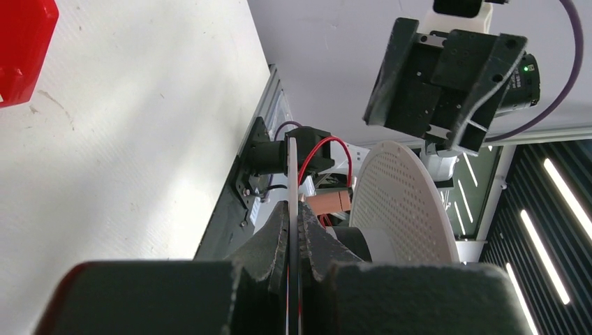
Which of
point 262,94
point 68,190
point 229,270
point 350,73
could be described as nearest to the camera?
point 229,270

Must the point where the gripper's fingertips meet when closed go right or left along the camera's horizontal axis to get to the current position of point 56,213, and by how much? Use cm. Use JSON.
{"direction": "left", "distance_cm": 17.9}

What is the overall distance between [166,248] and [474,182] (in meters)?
4.250

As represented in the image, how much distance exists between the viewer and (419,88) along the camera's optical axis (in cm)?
28.7

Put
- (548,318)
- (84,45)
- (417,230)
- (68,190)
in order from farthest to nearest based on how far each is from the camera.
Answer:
(548,318) → (84,45) → (68,190) → (417,230)

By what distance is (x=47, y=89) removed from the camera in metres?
0.221

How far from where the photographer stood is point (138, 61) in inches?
12.32

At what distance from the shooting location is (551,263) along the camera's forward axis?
9.716ft

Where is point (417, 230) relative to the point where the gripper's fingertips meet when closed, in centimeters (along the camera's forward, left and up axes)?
(0.2, -6.0, -1.2)

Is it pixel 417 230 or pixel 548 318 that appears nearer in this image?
pixel 417 230

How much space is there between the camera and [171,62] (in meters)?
0.365

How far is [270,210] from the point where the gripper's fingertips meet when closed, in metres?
0.520

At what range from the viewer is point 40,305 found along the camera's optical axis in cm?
20.6

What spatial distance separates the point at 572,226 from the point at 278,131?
3249 mm

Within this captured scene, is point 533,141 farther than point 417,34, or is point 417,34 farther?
point 533,141

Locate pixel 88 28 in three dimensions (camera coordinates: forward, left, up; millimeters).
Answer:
(258, 183, 122)

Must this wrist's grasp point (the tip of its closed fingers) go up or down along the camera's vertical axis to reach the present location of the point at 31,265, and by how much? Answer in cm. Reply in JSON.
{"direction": "down", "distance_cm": 4.6}

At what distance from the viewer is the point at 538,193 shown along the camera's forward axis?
3115 millimetres

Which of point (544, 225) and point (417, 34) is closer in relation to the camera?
point (417, 34)

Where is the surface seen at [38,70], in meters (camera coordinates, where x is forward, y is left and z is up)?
(0.171, 0.150, 0.057)

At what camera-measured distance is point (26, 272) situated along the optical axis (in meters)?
0.199

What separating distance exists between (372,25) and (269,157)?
0.374m

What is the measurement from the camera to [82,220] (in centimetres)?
24.0

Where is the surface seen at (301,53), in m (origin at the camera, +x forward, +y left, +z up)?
(0.711, -0.001, 0.275)

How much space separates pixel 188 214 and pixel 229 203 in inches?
4.26

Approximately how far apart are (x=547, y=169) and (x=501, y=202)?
1117 millimetres

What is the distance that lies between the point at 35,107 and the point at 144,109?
0.107 meters
